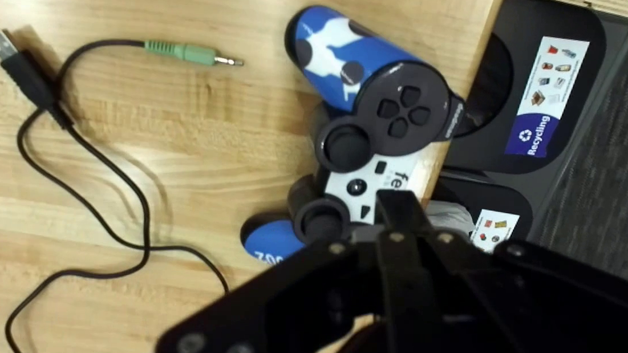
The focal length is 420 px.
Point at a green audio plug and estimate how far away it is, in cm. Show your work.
Location: (185, 53)
Opposite edges: (142, 44), (243, 62)
Size in pixels = √((243 - 142)² + (62 - 44)²) = 103 px
Physical size ≈ 5.2 cm
Depth = focal length × physical size / size in pixels = 420 × 5.2 / 103 = 21.2 cm
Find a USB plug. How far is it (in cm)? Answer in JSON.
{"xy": [28, 77], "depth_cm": 22.1}
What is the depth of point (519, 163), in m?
0.771
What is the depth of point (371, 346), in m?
0.086
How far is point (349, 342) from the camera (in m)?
0.089
